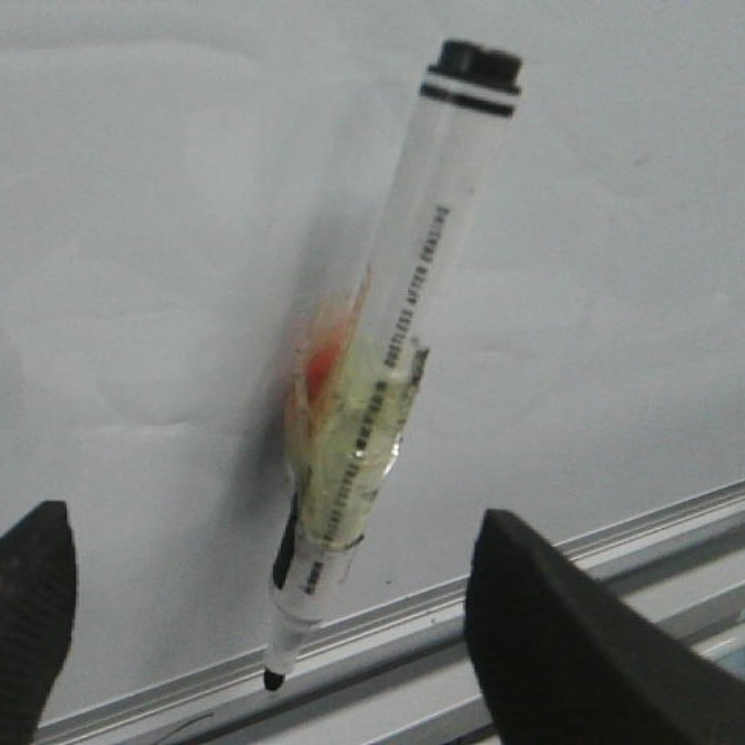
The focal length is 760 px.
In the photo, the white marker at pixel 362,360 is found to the right of the gripper.
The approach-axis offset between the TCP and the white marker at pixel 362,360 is 2.8 cm.
